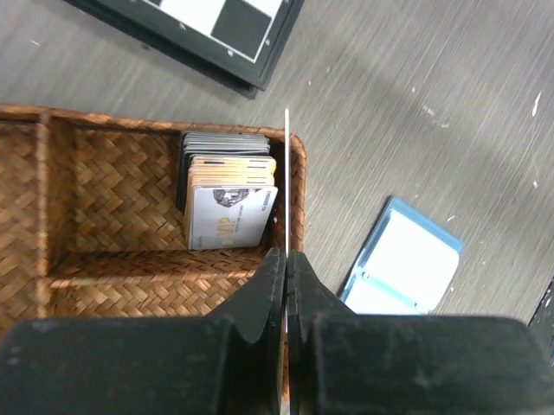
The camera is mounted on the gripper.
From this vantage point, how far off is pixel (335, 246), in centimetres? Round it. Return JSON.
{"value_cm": 35}
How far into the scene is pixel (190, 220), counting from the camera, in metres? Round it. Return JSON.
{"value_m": 0.26}
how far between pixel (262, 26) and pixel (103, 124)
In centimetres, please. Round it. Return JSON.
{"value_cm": 13}
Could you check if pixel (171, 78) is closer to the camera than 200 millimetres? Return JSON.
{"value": false}
